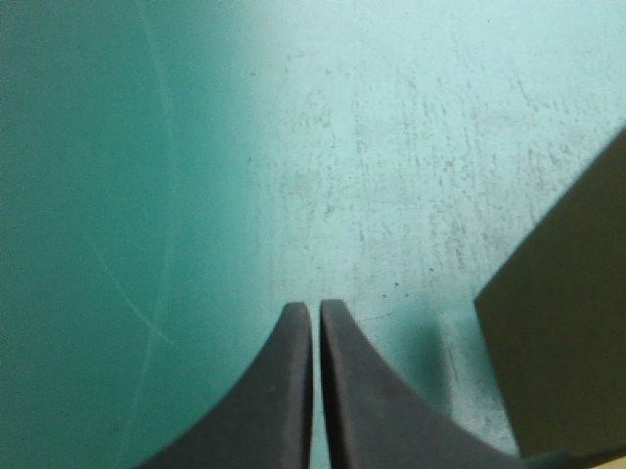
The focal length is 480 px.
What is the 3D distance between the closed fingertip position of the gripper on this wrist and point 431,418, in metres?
0.053

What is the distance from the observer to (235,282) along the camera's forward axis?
0.356m

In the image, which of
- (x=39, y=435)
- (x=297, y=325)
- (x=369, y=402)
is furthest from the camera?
(x=39, y=435)

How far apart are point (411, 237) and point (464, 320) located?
72mm

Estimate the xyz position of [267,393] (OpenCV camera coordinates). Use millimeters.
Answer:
(-7, 29, 77)

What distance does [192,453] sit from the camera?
61 mm

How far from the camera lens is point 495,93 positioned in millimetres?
427

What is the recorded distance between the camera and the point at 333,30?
1.440 feet

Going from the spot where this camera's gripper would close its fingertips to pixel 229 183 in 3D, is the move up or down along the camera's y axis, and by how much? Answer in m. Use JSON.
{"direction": "up", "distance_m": 0.053}

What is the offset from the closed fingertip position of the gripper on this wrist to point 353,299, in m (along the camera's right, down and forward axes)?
(0.031, 0.035, 0.238)

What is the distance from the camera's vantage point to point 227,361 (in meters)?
0.338

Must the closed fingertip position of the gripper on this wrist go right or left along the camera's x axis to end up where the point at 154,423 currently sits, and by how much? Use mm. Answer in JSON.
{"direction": "left", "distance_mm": 104}

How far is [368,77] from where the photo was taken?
0.424 meters

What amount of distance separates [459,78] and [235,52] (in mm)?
198

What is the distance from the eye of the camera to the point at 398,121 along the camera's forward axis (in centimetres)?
41.1

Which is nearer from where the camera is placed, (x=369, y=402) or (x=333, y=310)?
(x=369, y=402)

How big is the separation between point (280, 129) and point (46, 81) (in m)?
0.197

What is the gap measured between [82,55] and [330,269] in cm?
27.7

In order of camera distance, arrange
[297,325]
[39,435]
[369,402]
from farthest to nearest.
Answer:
[39,435] → [297,325] → [369,402]

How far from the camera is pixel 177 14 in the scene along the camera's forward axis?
1.423 ft

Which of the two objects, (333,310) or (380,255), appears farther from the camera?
(380,255)

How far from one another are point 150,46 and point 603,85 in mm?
400

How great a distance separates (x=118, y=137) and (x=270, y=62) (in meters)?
0.142

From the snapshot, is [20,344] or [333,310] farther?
[20,344]

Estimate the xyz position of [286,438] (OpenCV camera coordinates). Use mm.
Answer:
(-3, 30, 64)

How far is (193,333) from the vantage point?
34.3 cm

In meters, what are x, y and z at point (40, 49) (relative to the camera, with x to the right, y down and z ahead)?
(-0.227, -0.137, 0.414)
